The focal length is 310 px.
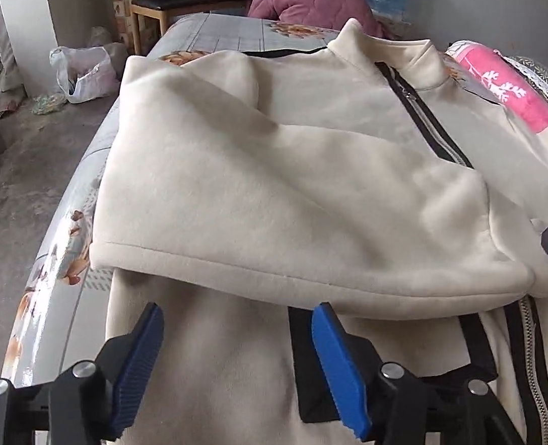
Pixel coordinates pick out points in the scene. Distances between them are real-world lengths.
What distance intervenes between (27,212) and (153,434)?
926mm

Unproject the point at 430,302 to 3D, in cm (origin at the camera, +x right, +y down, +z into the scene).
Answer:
(7.5, 3.6, 13.0)

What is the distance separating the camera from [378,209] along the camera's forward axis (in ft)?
0.585

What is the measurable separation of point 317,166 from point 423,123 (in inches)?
6.63

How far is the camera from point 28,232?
0.668m

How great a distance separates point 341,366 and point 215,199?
0.304 feet

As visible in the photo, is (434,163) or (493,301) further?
(434,163)

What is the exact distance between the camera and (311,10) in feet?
2.495

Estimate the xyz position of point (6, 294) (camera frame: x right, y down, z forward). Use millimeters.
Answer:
(-669, 178, 547)

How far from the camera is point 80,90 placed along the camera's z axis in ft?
3.308

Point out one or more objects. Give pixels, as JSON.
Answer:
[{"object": "cream jacket", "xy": [284, 178]}]

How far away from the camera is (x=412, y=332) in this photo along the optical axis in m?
0.140

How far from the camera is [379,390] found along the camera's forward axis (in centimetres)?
7.2

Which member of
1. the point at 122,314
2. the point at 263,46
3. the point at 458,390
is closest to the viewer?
the point at 458,390

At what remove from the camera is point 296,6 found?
0.770 m

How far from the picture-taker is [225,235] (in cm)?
13.0

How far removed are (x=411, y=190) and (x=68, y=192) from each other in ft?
0.791

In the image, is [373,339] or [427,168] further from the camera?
[427,168]
